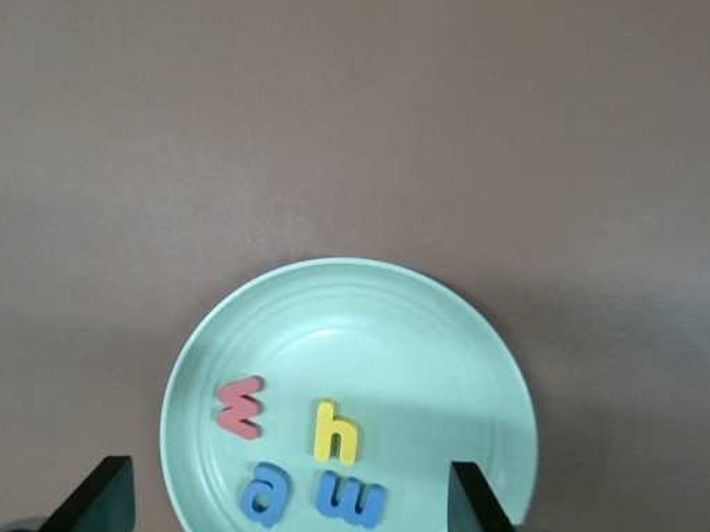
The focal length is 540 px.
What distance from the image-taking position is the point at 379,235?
0.999 feet

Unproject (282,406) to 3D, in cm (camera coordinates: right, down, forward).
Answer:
(-4.2, 8.1, 30.2)

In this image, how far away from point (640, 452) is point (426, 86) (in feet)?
0.764

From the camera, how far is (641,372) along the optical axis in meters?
0.295

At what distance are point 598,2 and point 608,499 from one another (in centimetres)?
27.1

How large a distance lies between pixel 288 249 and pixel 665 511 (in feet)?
0.828

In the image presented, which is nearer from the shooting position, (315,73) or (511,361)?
(511,361)

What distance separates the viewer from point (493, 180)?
0.987 feet

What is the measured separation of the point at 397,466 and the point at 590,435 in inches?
4.23

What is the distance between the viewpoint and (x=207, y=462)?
0.299 meters

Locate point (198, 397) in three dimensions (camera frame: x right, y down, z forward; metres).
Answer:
(-0.089, 0.074, 0.295)

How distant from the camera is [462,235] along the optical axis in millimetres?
301

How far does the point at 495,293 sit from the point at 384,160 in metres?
0.096

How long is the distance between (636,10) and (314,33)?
0.570ft

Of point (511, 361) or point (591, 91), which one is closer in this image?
point (511, 361)

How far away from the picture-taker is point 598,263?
0.975 feet

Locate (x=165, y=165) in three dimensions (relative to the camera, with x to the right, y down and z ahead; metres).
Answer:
(-0.112, -0.060, 0.312)

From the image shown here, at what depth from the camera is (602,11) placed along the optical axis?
0.980 feet

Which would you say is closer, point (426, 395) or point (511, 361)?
point (511, 361)

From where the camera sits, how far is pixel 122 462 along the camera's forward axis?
14.0cm

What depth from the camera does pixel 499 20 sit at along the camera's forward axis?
30.2 cm
